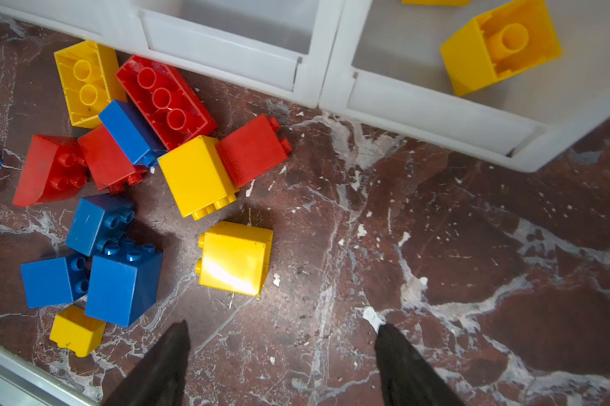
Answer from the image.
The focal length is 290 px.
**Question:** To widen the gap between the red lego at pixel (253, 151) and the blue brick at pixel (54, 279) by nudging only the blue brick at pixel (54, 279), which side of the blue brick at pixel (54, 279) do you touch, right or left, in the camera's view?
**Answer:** right

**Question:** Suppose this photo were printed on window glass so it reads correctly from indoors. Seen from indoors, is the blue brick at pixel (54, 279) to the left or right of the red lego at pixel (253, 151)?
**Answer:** left

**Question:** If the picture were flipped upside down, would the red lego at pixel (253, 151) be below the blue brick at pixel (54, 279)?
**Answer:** yes

